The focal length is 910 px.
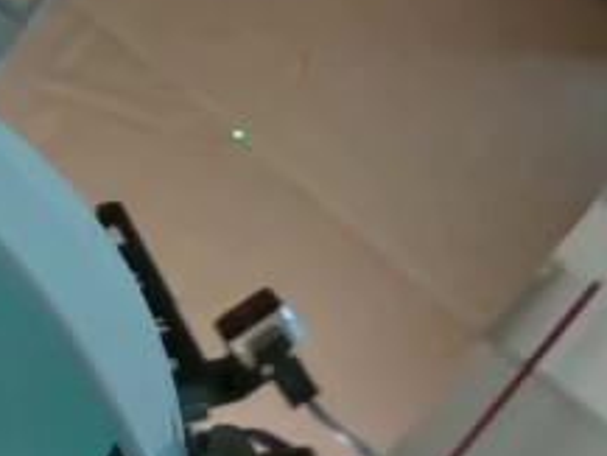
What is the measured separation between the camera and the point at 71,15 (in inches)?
39.58

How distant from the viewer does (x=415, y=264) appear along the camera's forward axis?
4.050 ft

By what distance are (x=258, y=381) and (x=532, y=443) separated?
5.124 feet

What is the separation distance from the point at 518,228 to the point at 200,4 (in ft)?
1.751

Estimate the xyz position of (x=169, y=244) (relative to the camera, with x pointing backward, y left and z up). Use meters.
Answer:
(-1.107, 0.167, -0.020)

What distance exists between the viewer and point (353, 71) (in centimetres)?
113.4

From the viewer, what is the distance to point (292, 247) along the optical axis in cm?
116.6

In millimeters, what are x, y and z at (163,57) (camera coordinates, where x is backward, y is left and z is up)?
(-1048, 166, 201)

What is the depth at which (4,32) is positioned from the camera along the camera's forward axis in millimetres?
459

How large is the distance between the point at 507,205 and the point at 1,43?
0.912 meters

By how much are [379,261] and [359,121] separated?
0.188 m

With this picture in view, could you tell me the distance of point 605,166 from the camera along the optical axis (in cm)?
129.7

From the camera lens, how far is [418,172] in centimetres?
120.1

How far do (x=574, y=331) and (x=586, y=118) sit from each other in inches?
31.56

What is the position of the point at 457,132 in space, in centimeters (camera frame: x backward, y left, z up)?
(-120.7, -19.2, 12.5)

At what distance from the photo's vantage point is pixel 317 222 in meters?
1.168

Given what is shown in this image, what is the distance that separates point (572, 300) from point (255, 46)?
115.6 cm

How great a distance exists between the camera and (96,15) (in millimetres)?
1013
